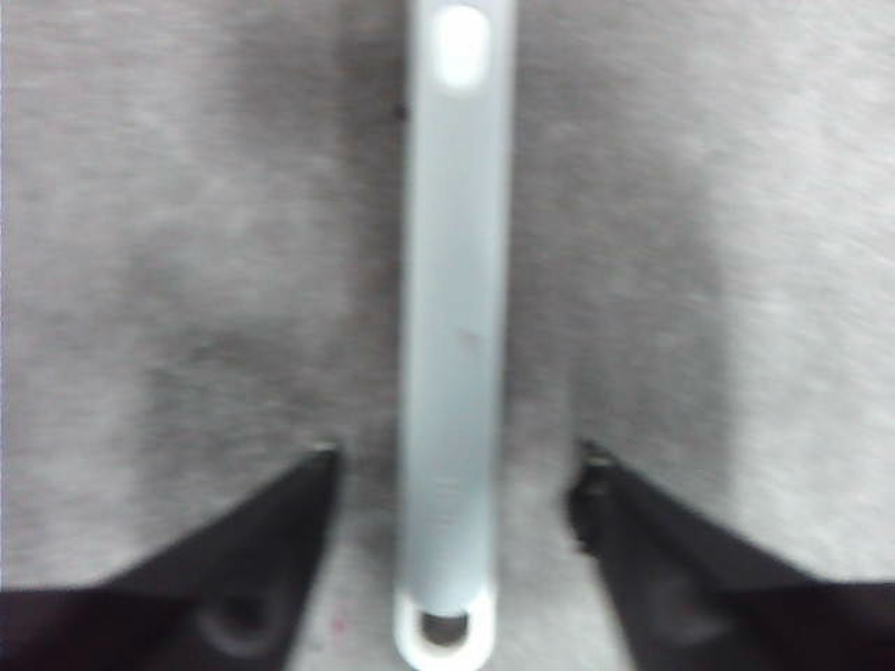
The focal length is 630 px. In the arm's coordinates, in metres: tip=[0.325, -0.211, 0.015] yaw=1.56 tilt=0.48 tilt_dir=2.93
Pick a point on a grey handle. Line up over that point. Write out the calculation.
Grey handle: pixel (450, 351)
Spot straight below the gripper: (457, 464)
Error right in the picture ≈ -0.002 m
Error up in the picture ≈ 0.023 m
Picture right, in the arm's axes = (cos(yaw), sin(yaw)) = (cos(1.56), sin(1.56)) = (0.011, 1.000)
Picture up, in the arm's axes = (-sin(yaw), cos(yaw)) = (-1.000, 0.011)
Move = error right × picture right + error up × picture up = -0.002 × (0.011, 1.000) + 0.023 × (-1.000, 0.011) = (-0.023, -0.002) m
New position = tip + move = (0.325, -0.211) + (-0.023, -0.002) = (0.302, -0.213) m
Length of the move = √((-0.023)² + (-0.002)²) = 0.023 m
Lined up before moving (within 0.02 m)? 0.023 ≥ 0.02, so no
